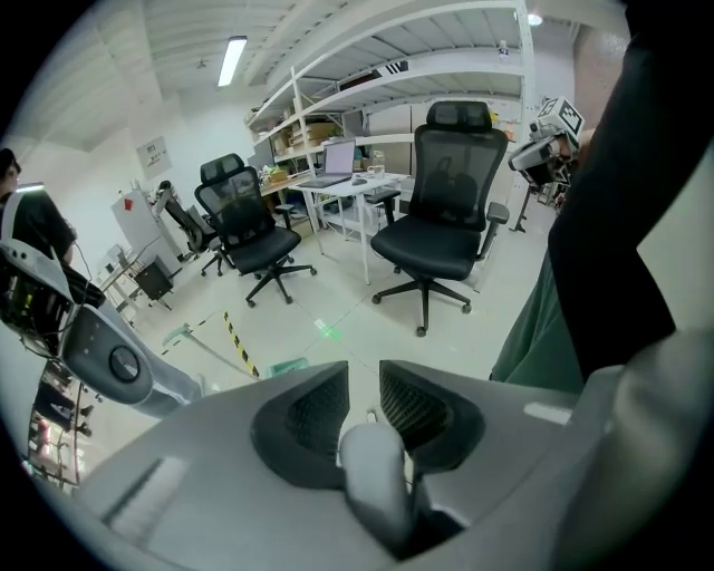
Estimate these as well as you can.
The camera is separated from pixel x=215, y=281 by 163.0 centimeters.
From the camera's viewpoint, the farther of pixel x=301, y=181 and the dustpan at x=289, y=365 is pixel x=301, y=181.
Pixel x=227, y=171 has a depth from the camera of 94.4 centimeters.
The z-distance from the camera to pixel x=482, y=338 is 89.4 centimeters.
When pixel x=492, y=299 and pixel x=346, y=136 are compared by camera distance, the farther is pixel x=346, y=136.
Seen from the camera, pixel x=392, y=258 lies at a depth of 79.8 centimeters.
